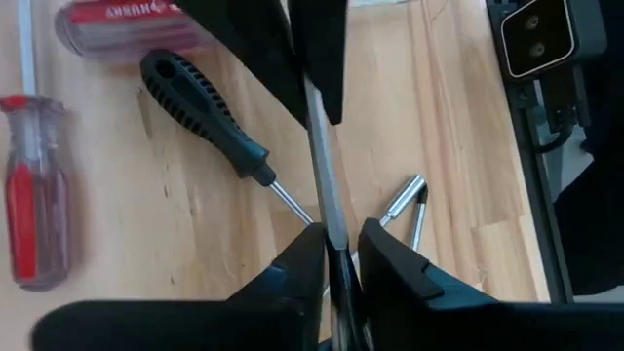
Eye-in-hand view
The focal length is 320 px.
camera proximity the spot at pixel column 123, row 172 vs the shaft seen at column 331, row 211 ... the shaft seen at column 331, row 211
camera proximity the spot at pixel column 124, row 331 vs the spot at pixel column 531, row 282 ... the spot at pixel column 124, row 331
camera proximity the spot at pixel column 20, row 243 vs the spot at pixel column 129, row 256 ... the spot at pixel column 20, row 243
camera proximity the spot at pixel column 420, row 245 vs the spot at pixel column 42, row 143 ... the spot at pixel column 42, row 143
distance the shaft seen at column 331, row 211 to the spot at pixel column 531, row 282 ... 21.2 cm
